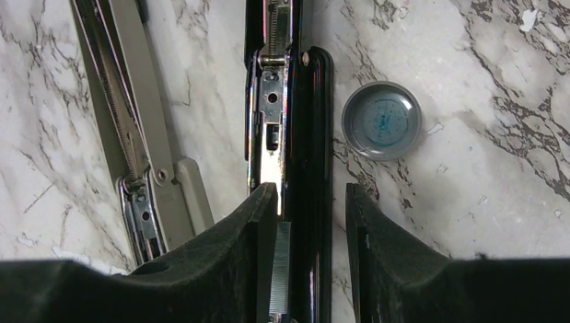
**Question:** How far back from the lens is pixel (32, 208)? Reply in plain English.
**Answer:** That's 24.9 cm.

**Question:** For this image, determine the depth of pixel (7, 40). Reply in plain English.
**Answer:** Around 24.5 cm.

**Question:** How far does the camera sit from pixel (297, 48)? Reply in plain English.
**Answer:** 15.8 cm or so.

**Question:** I'd like the distance from the camera to pixel (310, 113). Reply in plain English.
**Answer:** The camera is 17.1 cm from pixel (310, 113).

**Question:** what depth is pixel (466, 143) at
Reply in plain English.
**Answer:** About 16.1 cm.

**Question:** Would you say pixel (291, 270) sits under 40 cm away from the camera?
**Answer:** yes

**Question:** Looking at this photo, what's the depth of pixel (336, 76)? Reply in plain English.
**Answer:** It's roughly 17.8 cm from the lens.

**Question:** Could you work out the distance between pixel (310, 113) and pixel (7, 40)? Reply in plain English.
**Answer:** Around 19.3 cm, point to point.

